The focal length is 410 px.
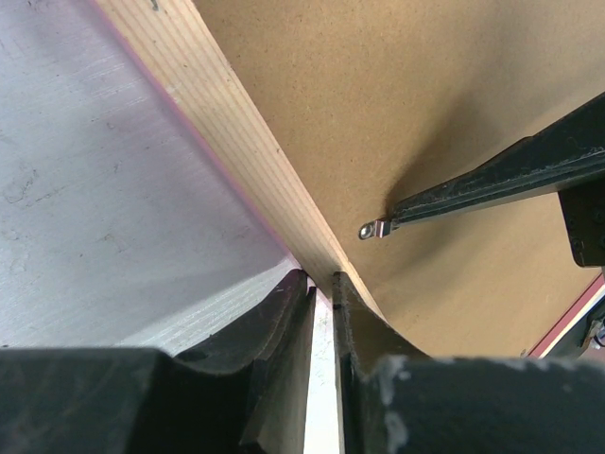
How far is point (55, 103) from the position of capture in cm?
9.6

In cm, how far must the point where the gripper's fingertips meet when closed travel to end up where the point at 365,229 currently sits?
2.8

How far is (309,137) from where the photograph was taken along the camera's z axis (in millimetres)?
127

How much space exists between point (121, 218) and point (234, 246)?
0.038m

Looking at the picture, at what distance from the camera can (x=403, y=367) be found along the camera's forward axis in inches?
1.27

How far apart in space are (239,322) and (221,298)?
2.20 inches

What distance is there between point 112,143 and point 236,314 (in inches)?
3.06

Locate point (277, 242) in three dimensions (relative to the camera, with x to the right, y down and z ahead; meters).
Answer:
(-0.009, 0.006, 0.151)

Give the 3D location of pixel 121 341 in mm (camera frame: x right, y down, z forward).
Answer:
(-58, 37, 135)

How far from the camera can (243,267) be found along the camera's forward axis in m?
0.148

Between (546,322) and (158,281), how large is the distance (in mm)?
366

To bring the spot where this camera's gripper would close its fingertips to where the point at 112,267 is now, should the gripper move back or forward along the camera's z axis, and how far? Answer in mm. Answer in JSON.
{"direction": "back", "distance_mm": 28}

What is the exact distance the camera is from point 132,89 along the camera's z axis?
4.05 inches

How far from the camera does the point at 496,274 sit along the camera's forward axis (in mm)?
251

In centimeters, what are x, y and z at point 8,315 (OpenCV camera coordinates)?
(-7.7, 2.3, 11.2)

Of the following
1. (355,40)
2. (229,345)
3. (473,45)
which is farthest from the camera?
(473,45)

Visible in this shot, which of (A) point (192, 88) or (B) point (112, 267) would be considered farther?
(B) point (112, 267)

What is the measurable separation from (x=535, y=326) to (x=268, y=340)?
0.348 metres

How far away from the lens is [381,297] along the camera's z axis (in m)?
0.191

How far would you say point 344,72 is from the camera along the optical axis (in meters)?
0.122

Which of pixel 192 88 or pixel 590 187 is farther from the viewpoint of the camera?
pixel 590 187

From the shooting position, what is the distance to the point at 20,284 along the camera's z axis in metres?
0.110

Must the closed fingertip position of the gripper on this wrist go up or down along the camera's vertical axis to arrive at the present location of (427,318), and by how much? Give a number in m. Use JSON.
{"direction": "down", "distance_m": 0.033}

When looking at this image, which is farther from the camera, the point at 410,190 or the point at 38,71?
the point at 410,190

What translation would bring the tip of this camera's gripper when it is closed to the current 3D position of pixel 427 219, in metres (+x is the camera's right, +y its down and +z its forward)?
(0.043, -0.022, 0.010)

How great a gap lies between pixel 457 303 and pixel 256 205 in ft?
0.554

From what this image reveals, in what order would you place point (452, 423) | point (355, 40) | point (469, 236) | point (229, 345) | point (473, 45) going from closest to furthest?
1. point (452, 423)
2. point (229, 345)
3. point (355, 40)
4. point (473, 45)
5. point (469, 236)
